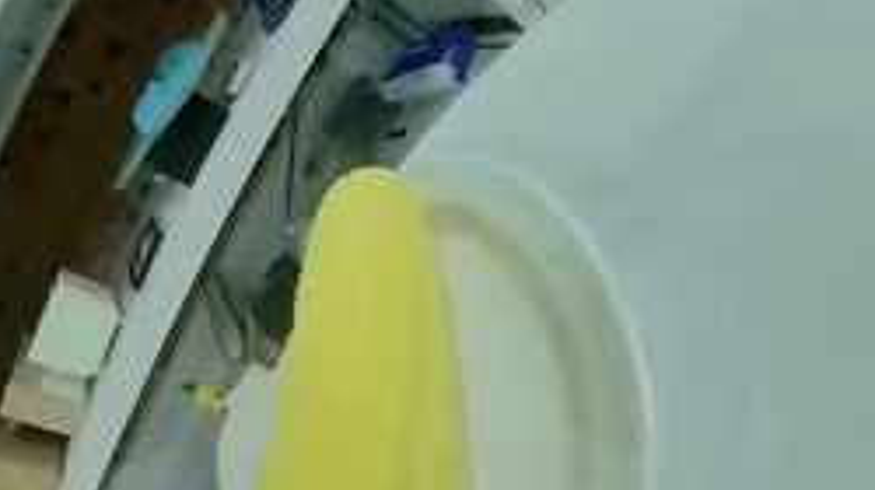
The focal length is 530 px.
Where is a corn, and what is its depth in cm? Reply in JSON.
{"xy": [383, 456], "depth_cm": 10.9}
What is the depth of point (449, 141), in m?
0.20
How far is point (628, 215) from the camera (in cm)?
12.8
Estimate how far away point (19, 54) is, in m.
0.97
